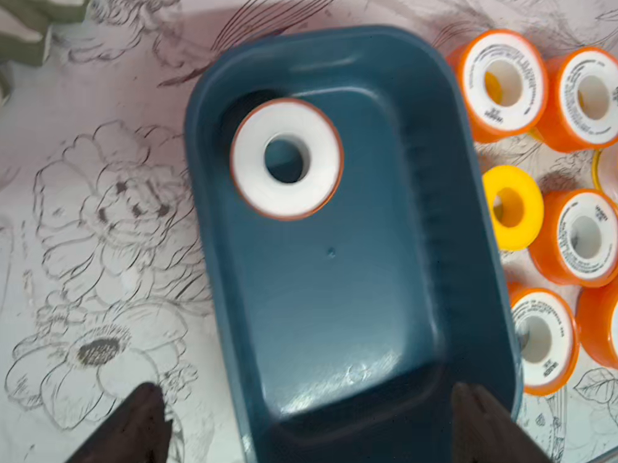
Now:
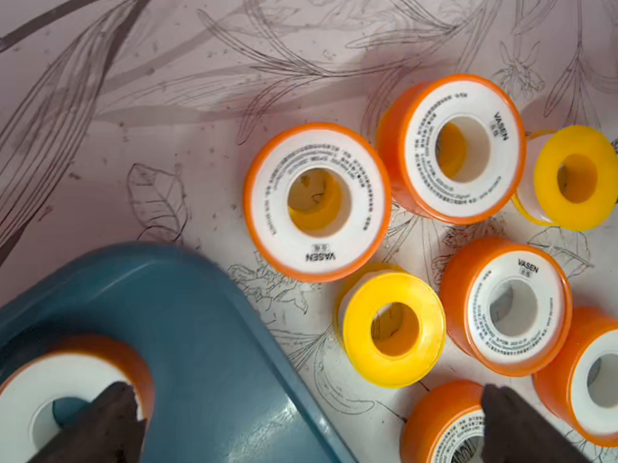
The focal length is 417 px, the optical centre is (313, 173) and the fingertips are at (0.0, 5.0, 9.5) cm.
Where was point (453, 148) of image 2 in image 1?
[584, 97]
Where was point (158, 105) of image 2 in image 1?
out of view
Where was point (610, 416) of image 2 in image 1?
out of view
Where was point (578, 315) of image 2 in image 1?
out of view
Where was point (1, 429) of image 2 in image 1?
[246, 137]
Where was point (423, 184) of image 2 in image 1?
[565, 105]
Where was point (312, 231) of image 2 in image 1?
[493, 99]
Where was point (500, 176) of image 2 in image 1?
[610, 127]
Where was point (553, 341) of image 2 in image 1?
[605, 275]
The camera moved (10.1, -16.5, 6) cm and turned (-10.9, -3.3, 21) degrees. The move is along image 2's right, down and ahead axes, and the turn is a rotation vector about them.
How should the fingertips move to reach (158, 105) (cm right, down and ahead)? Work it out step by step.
In image 1: out of view, so can't triangulate
Estimated depth ≈ 22.4 cm
Right of the camera ≈ -8.3 cm
Down from the camera ≈ -3.4 cm
Offset = (right, down, depth) - fingertips = (-8.3, -3.4, 22.4) - (0.0, 5.0, 9.5) = (-8.3, -8.4, 12.9) cm
Would the fingertips close on that exact spot? no
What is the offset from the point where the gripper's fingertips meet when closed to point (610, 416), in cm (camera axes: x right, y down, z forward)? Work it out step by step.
In image 1: out of view, so can't triangulate
Estimated depth ≈ 25.0 cm
Right of the camera ≈ 17.9 cm
Down from the camera ≈ 13.7 cm
Offset = (right, down, depth) - fingertips = (17.9, 13.7, 25.0) - (0.0, 5.0, 9.5) = (17.9, 8.7, 15.5) cm
Would the fingertips close on that exact spot? no
